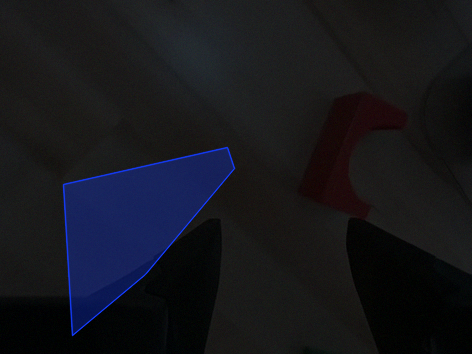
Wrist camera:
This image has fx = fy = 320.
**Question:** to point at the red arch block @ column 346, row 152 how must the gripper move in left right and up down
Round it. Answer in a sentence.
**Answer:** It needs 0.04 meters right and 0.01 meters up.

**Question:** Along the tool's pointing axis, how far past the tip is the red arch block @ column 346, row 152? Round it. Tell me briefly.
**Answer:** 0.07 meters forward.

